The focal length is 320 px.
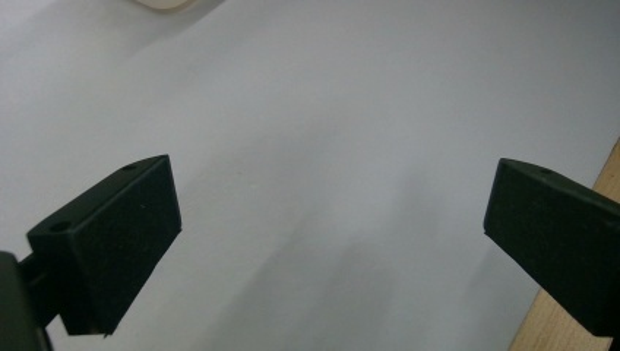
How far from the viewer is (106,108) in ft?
0.644

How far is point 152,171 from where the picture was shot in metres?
0.082

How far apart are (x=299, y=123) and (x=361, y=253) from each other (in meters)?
0.078

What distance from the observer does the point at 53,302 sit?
0.062 metres

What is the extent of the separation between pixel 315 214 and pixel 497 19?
17.0cm

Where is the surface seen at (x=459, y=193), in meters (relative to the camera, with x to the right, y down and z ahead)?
(0.067, 0.008, 0.143)

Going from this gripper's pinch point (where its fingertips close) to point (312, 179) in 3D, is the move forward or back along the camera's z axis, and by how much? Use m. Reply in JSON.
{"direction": "forward", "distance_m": 0.044}

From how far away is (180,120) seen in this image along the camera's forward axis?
0.184 metres

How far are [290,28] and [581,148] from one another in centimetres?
17.9

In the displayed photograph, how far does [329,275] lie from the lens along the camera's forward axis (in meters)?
0.132

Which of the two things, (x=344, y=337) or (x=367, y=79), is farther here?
(x=367, y=79)

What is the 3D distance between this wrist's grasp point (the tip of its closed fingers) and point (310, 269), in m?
0.045

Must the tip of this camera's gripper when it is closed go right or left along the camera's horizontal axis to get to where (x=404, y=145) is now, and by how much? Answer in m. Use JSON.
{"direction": "right", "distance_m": 0.037}

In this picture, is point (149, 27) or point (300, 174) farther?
point (149, 27)

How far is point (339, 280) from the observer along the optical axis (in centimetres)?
13.0

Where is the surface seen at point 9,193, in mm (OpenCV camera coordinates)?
(-165, 10, 173)

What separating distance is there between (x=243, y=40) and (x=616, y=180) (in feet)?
0.707

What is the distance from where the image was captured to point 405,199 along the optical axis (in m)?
0.144

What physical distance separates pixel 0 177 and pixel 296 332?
0.189 m

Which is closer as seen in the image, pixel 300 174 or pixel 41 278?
pixel 41 278

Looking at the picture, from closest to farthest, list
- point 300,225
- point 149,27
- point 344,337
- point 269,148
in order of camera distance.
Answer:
point 344,337 < point 300,225 < point 269,148 < point 149,27

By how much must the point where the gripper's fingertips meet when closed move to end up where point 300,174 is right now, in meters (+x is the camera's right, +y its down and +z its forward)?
(-0.015, -0.002, 0.045)

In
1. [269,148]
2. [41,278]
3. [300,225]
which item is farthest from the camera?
[269,148]

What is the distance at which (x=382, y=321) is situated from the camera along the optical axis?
121 mm

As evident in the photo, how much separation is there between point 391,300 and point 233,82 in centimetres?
15.0

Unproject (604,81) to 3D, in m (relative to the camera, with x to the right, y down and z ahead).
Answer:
(0.153, -0.049, 0.164)

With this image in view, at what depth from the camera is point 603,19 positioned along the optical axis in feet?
0.610
